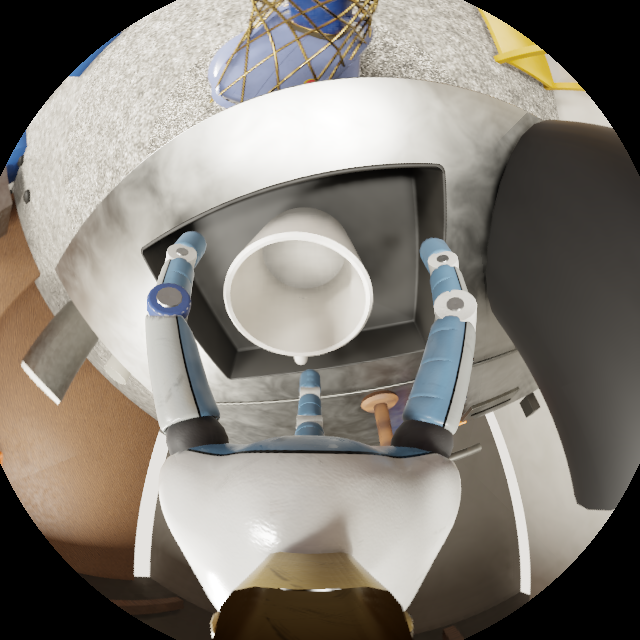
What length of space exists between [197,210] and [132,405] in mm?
3825

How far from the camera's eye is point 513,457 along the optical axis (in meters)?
1.264

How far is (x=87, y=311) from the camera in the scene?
0.220m

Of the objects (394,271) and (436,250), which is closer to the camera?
(436,250)

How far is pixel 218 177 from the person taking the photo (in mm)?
138

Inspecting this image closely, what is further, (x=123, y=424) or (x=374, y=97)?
(x=123, y=424)

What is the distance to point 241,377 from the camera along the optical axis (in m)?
0.234

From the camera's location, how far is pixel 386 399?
34.5 centimetres

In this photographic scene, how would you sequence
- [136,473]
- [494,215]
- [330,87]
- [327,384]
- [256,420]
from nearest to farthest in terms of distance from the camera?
1. [330,87]
2. [494,215]
3. [327,384]
4. [256,420]
5. [136,473]

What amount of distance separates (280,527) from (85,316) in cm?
49.9

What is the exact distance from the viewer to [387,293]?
0.216 meters

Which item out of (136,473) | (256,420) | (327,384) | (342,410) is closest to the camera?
(327,384)

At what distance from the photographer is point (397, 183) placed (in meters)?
0.143

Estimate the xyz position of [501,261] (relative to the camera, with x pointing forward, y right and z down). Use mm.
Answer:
(150, 181, -58)

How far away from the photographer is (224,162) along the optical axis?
5.11 inches

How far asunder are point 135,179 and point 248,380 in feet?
1.058

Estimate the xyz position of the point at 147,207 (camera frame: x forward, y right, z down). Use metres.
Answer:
(0.142, -0.176, -0.115)

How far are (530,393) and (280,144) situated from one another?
42.33 inches

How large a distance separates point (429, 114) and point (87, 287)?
19.48 inches

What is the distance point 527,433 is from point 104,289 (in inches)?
110.96

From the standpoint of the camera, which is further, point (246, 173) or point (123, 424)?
point (123, 424)

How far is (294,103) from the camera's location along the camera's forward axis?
0.331 feet

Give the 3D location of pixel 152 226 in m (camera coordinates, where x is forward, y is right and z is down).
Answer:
(0.156, -0.175, -0.098)
